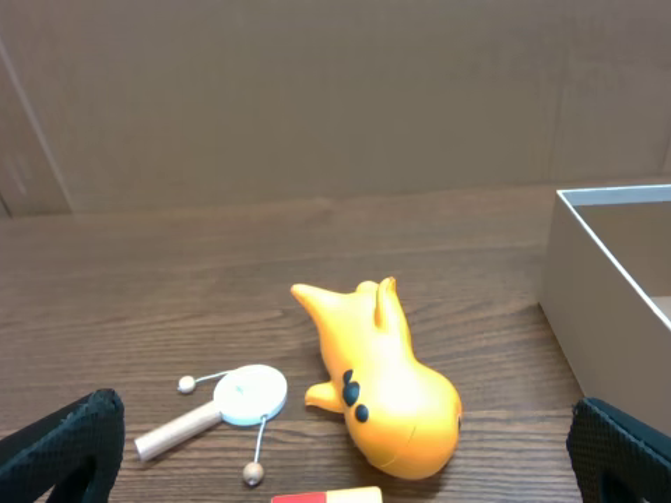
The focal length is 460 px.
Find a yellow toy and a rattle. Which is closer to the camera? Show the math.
Yellow toy: at (394, 397), depth ~ 23.6 cm
Rattle: at (252, 389), depth ~ 31.2 cm
Compare the depths: 23.6 < 31.2
Closer: yellow toy
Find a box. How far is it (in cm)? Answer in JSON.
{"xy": [664, 250], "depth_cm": 35.0}
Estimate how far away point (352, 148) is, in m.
0.579
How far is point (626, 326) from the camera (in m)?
0.238
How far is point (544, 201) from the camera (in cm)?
55.0
